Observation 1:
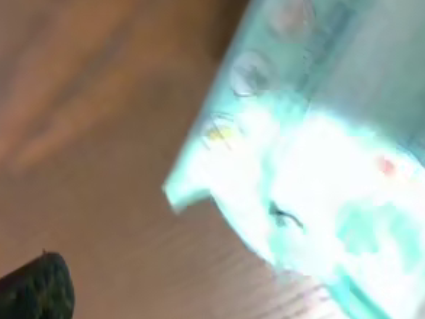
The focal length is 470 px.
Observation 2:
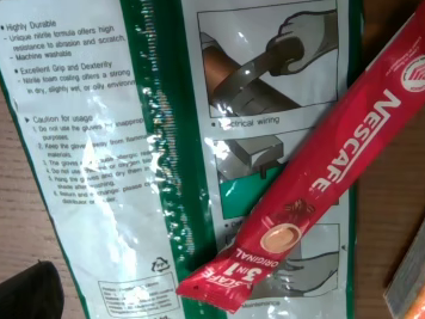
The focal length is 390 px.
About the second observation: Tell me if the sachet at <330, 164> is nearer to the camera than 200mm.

Yes

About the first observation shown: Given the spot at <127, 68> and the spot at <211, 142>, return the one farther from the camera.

The spot at <127, 68> is more distant.

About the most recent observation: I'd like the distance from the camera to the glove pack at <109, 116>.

It's 146mm away.

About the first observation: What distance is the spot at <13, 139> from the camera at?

Roughly 190mm from the viewpoint.

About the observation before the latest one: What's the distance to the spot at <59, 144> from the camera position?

182mm or so.

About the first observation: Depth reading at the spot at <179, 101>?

That's 157mm.

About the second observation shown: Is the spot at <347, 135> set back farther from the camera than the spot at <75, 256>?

No

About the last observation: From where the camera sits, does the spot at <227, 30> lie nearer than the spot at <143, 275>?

Yes

